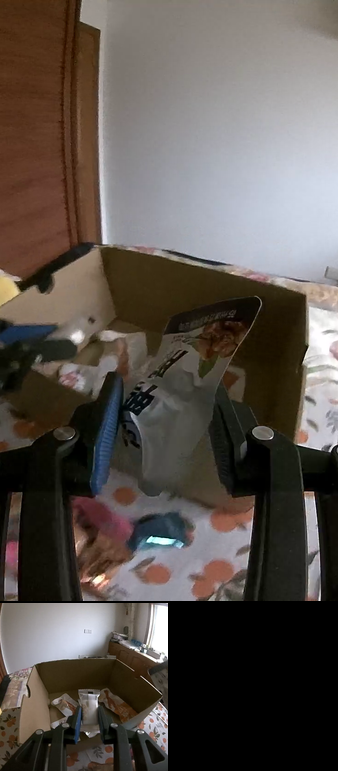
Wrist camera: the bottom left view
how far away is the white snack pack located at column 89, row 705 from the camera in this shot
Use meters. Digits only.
0.120
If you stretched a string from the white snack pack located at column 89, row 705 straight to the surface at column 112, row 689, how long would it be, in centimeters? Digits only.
26.5
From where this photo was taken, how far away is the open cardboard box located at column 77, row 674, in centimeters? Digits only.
30.9
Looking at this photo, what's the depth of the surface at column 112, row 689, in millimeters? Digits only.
359
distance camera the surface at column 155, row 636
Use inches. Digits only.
46.2
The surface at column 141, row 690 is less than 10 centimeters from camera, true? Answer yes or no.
No.
